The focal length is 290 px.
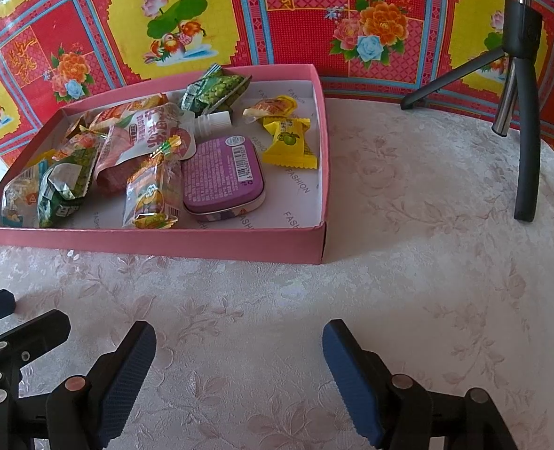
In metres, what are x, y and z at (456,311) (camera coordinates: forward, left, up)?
(0.121, -0.093, -0.041)

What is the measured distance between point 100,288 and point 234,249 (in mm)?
84

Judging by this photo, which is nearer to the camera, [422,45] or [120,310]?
[120,310]

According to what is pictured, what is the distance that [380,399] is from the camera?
0.215 ft

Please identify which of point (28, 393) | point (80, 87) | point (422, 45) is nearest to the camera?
point (28, 393)

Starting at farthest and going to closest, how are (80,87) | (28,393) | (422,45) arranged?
1. (80,87)
2. (422,45)
3. (28,393)

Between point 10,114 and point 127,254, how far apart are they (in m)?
0.318

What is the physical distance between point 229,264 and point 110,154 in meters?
0.111

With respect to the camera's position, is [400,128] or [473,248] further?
[400,128]

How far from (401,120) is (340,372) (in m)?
0.206

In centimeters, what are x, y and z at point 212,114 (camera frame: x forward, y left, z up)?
(18.8, 4.3, 7.7)

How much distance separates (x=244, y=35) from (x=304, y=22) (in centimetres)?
5.1

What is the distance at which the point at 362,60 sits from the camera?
212 mm

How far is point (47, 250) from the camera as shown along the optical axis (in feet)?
0.522

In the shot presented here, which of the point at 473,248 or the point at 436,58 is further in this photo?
the point at 436,58

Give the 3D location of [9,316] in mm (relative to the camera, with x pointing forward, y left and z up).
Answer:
(128, 184, -60)

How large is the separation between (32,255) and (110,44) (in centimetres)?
19.9

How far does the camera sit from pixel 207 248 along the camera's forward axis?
13.5 centimetres

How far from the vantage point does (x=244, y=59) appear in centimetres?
22.0

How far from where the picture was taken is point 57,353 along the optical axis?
0.115 meters

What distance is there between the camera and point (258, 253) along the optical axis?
0.135 metres

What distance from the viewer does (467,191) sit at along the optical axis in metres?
0.168

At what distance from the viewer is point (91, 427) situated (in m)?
0.048
